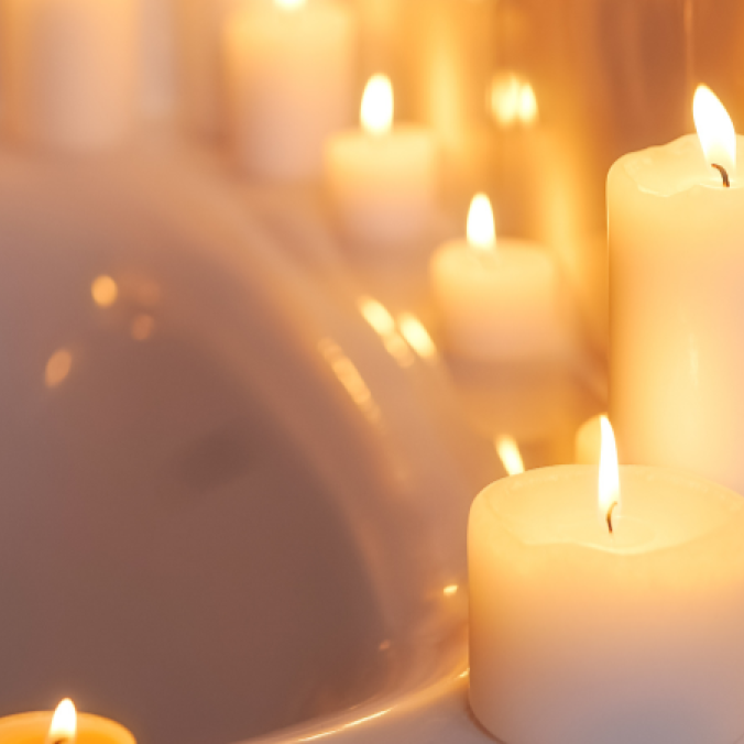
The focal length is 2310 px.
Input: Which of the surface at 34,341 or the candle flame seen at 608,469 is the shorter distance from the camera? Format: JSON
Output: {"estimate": "candle flame seen at 608,469"}
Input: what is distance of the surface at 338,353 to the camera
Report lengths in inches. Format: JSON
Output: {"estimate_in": 28.6}
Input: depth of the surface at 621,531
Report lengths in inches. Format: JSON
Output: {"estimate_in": 22.0}
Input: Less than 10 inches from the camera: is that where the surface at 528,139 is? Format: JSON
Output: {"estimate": false}
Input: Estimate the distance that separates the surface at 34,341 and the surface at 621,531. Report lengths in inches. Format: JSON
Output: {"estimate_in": 11.9}
